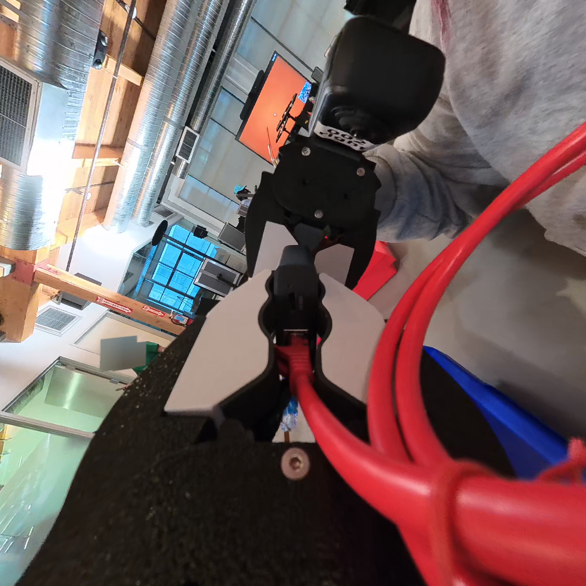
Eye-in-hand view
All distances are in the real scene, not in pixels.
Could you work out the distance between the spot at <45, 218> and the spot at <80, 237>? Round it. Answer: 7 ft
